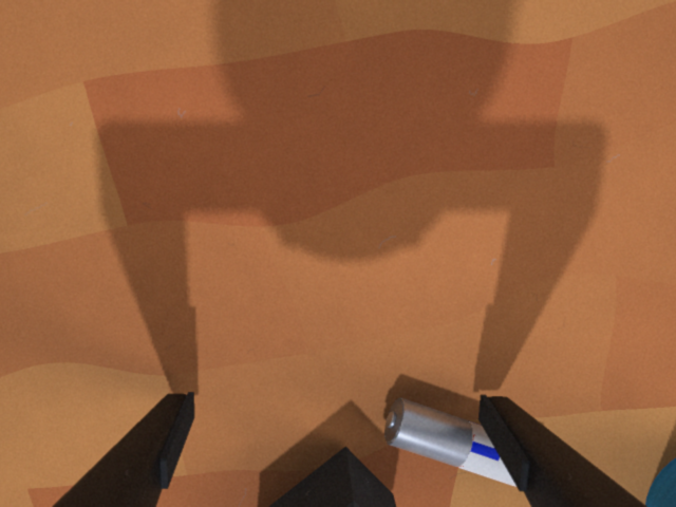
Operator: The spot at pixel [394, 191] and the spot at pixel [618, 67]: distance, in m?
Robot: 0.069 meters
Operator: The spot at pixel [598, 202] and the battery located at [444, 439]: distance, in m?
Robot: 0.082 meters
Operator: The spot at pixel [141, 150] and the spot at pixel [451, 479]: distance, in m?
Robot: 0.141 meters
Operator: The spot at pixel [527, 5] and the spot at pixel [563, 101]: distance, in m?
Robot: 0.028 meters
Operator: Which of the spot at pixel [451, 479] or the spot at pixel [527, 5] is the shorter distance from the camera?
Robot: the spot at pixel [527, 5]
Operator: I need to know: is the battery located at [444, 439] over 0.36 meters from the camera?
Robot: no
